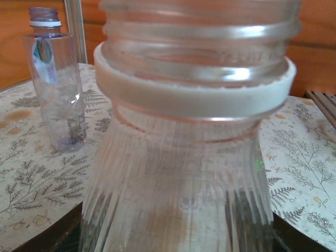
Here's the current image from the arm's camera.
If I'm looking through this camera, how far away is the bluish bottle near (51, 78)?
roughly 25.0 centimetres

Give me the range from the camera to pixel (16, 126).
roughly 35.3 centimetres

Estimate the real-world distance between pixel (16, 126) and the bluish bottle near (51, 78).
roughly 16.6 centimetres

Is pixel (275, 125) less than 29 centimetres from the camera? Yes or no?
no

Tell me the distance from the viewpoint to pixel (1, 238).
roughly 19.3 centimetres

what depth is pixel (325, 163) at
roughly 32.6 centimetres

